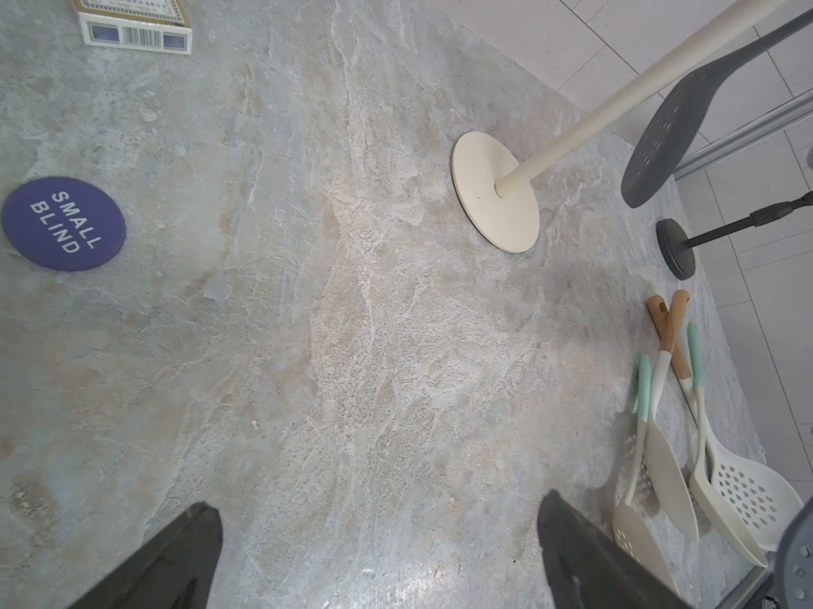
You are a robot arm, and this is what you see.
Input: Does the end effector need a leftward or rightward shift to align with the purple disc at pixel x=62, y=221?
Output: left
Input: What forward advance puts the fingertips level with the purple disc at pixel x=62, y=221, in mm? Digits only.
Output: 112
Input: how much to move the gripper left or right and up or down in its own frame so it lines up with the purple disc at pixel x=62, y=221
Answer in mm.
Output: left 161, up 52
